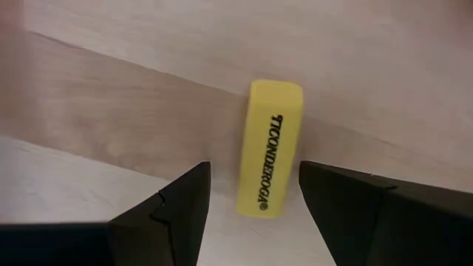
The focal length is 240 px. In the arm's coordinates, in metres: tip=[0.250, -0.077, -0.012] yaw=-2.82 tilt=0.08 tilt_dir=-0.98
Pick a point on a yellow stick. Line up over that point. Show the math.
Yellow stick: at (271, 157)
Spot straight below the gripper: (258, 172)
Offset right in the picture ≈ 0.005 m
Offset up in the picture ≈ 0.011 m
Picture right, in the arm's axes = (cos(yaw), sin(yaw)) = (cos(-2.82), sin(-2.82)) = (-0.949, -0.316)
Picture up, in the arm's axes = (-sin(yaw), cos(yaw)) = (0.316, -0.949)
Move = offset right × picture right + offset up × picture up = 0.005 × (-0.949, -0.316) + 0.011 × (0.316, -0.949) = (-0.001, -0.012) m
New position = tip + move = (0.250, -0.077) + (-0.001, -0.012) = (0.249, -0.089) m
Length of the move = √((-0.001)² + (-0.012)²) = 0.012 m
Lined up before moving (within 0.02 m)? 0.012 < 0.02, so yes
